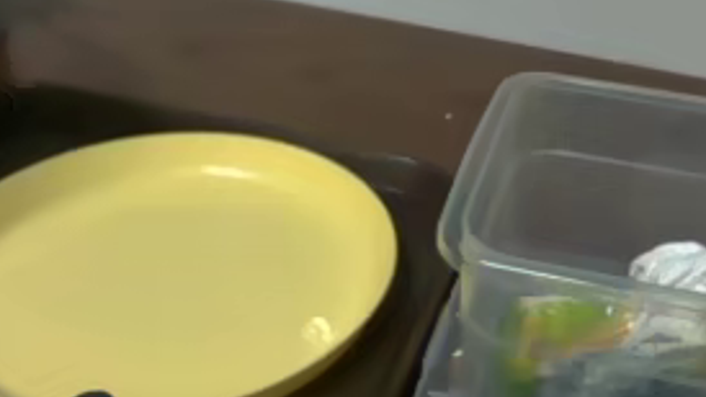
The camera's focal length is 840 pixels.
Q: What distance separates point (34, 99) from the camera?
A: about 517 mm
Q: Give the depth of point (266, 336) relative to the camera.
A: about 350 mm
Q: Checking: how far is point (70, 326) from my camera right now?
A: about 358 mm
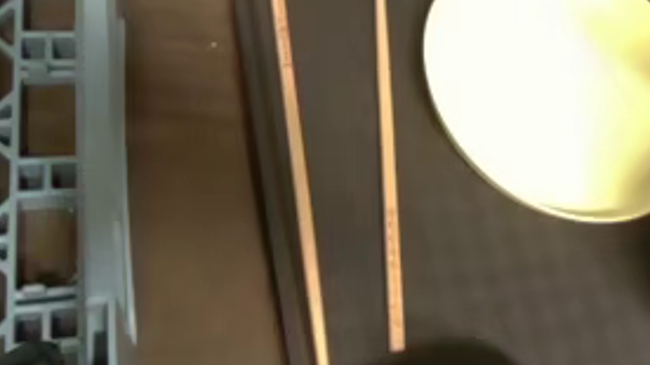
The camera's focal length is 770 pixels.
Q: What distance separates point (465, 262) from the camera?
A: about 403 mm
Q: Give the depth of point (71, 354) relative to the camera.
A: about 340 mm
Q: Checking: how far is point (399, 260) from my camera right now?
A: about 395 mm
